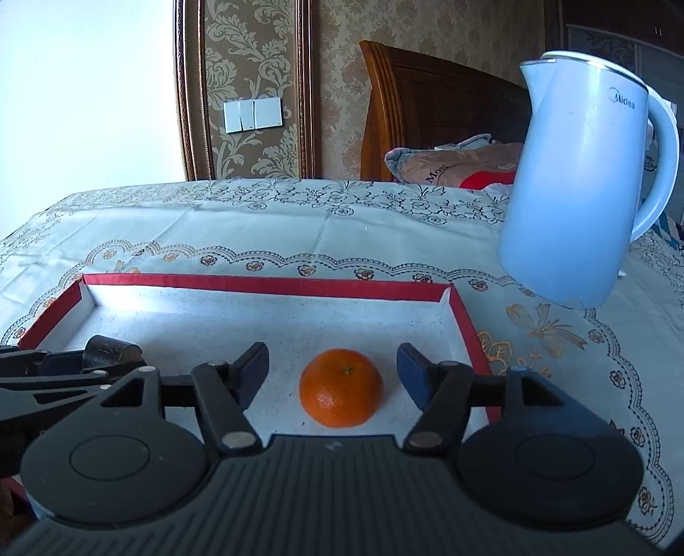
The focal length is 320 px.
Q1. Shove the light blue electric kettle toward the orange at 340,385: does it go left or right in this picture?
A1. Left

Q2. A speaker who always confuses left and right asks for 'the right one' of the orange at 340,385 and the light blue electric kettle in this picture. Which do they actually want, the light blue electric kettle or the orange at 340,385?
A2. The orange

Q3. Suppose a cable pulls the orange at 340,385 and the light blue electric kettle toward the lens at the same speed. Does the orange at 340,385 arrive first?
A3. Yes

